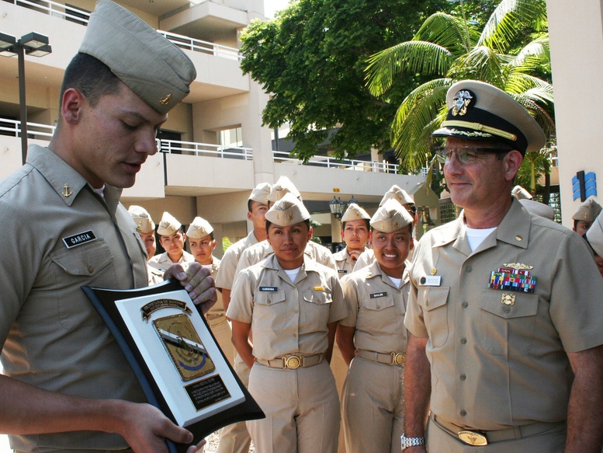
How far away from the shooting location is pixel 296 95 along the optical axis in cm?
1790

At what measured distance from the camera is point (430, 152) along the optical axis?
14.3 m

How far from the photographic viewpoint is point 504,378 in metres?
2.32

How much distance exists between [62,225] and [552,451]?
1980mm

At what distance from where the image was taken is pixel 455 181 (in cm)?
253

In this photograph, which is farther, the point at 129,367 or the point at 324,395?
the point at 324,395

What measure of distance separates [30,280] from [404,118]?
1185 cm

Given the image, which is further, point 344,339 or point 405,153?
point 405,153

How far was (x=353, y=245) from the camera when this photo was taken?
22.2 ft

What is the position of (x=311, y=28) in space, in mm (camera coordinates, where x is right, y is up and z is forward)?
(286, 5735, 17371)

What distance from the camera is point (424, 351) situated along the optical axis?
2.78m

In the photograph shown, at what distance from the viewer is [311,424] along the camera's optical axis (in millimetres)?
3894

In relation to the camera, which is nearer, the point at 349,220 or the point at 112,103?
the point at 112,103

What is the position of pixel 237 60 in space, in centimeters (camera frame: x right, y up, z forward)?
(-247, 643, 2305)

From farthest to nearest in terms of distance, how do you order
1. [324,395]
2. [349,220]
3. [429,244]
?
[349,220] → [324,395] → [429,244]

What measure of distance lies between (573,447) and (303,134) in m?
17.2

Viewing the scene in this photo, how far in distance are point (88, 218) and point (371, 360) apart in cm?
304

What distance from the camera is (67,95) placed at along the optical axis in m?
1.50

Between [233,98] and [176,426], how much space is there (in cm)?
2315

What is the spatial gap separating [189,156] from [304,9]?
648cm

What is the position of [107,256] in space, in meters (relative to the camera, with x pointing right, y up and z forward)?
(-0.50, -0.08, 1.53)

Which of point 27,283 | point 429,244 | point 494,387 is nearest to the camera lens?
point 27,283

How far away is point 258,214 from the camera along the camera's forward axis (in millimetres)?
6048
